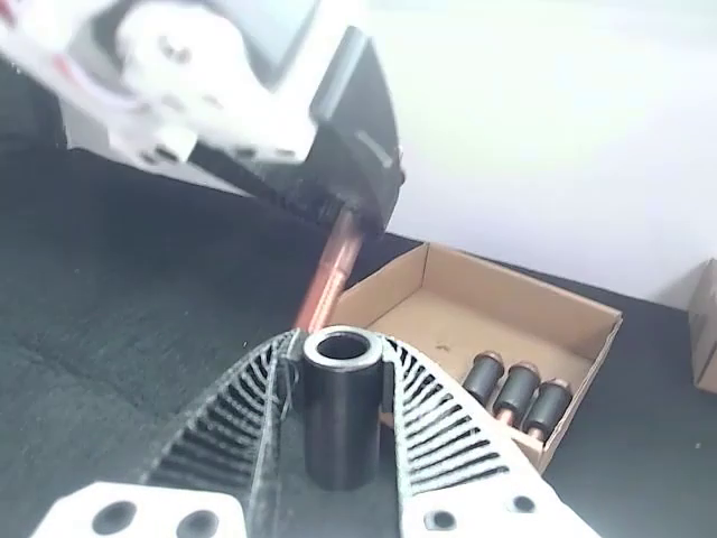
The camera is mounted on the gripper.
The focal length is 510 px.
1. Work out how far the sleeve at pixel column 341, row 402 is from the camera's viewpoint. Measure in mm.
118 mm
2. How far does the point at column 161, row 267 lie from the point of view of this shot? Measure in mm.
451 mm
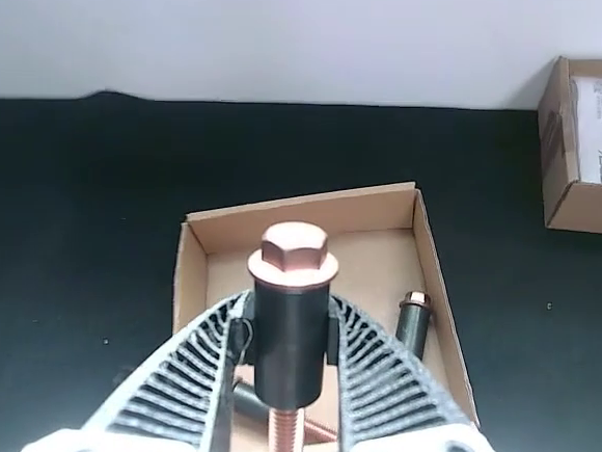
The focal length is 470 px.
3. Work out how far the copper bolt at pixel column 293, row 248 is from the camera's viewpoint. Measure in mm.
110 mm
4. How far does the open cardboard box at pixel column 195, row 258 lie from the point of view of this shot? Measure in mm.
325 mm
